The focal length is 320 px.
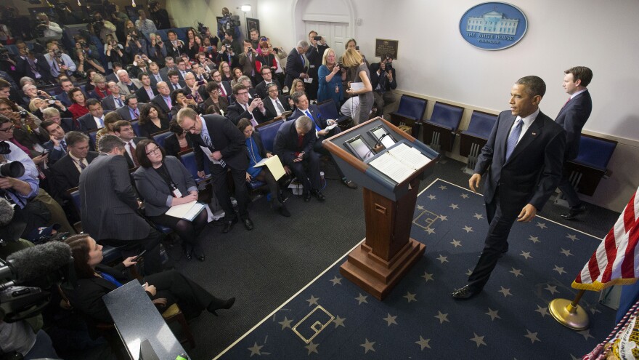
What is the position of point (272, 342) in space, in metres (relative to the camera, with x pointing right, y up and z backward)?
(-0.42, -1.47, -2.88)

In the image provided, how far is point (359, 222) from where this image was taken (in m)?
4.36

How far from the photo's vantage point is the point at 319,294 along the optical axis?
10.9ft

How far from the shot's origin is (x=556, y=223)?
4.14 m

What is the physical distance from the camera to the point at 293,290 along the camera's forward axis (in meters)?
3.38

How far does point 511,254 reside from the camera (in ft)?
12.0

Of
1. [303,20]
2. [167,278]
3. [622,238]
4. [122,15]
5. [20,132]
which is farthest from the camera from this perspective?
[122,15]

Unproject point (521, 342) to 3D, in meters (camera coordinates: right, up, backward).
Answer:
(1.75, -1.40, -2.76)

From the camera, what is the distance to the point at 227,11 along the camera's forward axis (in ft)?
33.8

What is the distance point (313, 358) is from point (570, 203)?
388 centimetres

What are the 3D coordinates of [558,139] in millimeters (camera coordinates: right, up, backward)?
(1800, 306, -2396)

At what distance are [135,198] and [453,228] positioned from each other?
3.73 m

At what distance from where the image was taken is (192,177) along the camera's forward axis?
156 inches

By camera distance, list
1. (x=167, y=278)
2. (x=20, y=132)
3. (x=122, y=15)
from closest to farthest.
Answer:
(x=167, y=278)
(x=20, y=132)
(x=122, y=15)

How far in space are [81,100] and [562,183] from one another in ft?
24.7

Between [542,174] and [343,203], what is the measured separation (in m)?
2.70

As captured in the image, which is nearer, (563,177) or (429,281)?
(429,281)

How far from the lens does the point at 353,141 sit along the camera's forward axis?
282 cm

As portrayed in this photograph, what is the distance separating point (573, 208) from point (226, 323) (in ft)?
14.9

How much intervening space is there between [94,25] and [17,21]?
2030 millimetres

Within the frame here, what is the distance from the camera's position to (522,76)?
484 centimetres

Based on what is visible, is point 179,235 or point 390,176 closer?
point 390,176

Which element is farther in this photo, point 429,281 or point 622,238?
point 429,281
